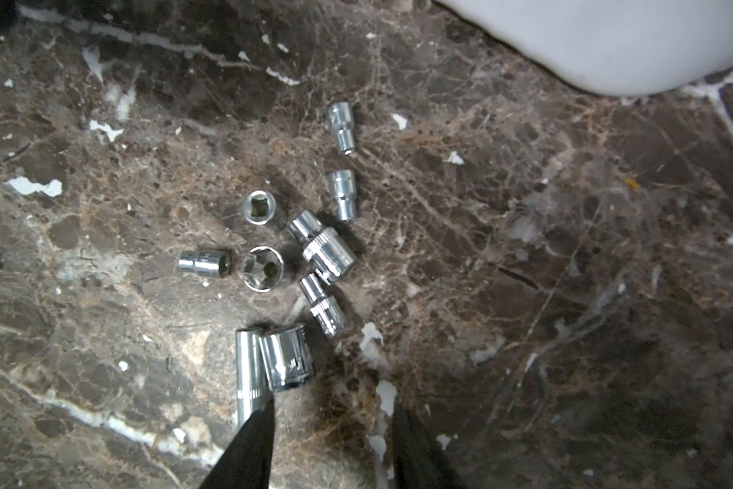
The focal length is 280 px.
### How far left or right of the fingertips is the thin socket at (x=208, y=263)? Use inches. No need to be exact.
2 inches left.

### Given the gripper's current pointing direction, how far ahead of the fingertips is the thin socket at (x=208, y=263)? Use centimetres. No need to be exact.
4 centimetres.

